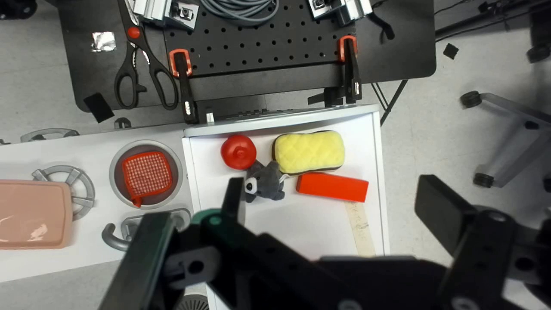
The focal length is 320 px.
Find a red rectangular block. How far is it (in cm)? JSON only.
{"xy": [332, 186], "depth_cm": 40.5}
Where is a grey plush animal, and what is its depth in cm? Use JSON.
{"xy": [269, 180], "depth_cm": 35.1}
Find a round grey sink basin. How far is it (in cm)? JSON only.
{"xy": [117, 176], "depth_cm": 72.4}
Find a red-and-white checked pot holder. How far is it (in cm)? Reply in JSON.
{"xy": [148, 172], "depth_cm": 75.9}
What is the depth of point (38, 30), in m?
1.013
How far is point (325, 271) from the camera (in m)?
0.080
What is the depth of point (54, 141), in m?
0.685
